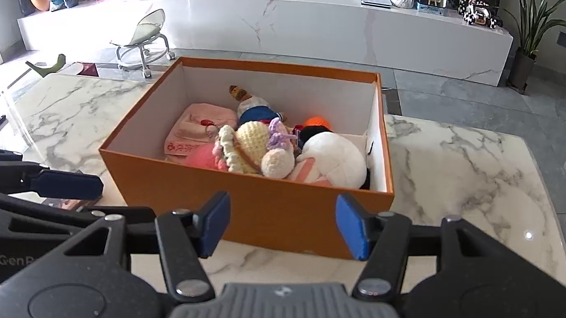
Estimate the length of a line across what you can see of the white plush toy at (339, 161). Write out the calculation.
True span: about 8.0 cm
Endpoints: (304, 144), (366, 175)
Apparent span = sqrt((366 - 304)^2 + (175 - 144)^2) = 69 px
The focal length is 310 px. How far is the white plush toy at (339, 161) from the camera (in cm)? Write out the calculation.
Distance = focal length * true span / apparent span = 310 * 8.0 / 69 = 35.9 cm
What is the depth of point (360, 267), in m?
0.307
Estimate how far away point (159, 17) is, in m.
1.403
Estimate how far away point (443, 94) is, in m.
1.314
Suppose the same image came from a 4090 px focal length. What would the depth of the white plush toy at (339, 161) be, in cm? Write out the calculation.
Distance = focal length * true span / apparent span = 4090 * 8.0 / 69 = 474.2 cm
